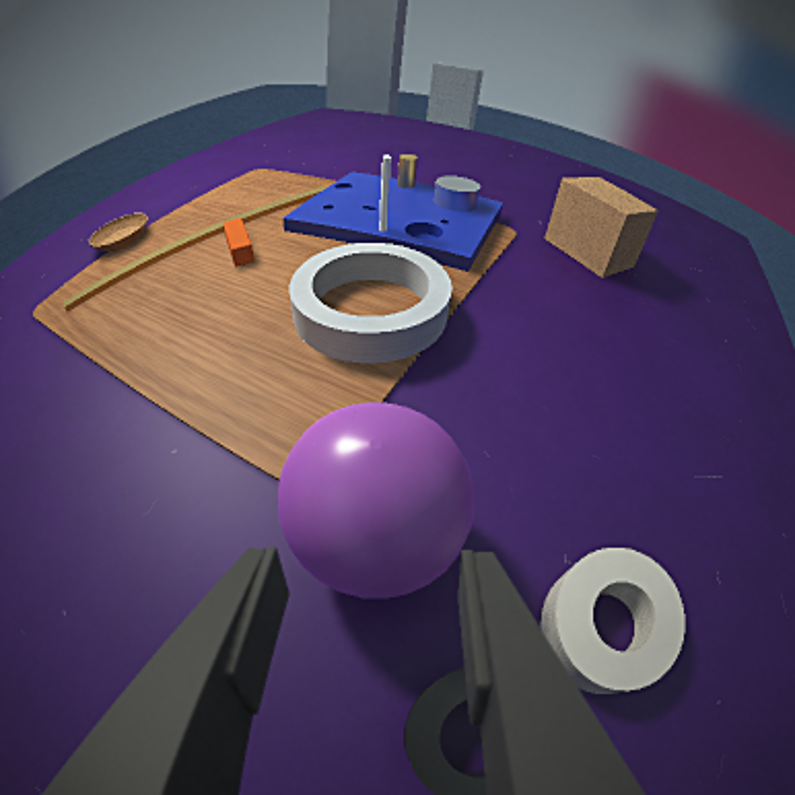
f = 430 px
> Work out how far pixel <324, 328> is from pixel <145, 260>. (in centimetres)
21.8
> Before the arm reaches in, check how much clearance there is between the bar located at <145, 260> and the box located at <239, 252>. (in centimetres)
1.5
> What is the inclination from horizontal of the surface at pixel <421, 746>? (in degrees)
0
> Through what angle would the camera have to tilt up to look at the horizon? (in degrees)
49
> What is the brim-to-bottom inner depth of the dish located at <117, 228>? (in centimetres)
1.1
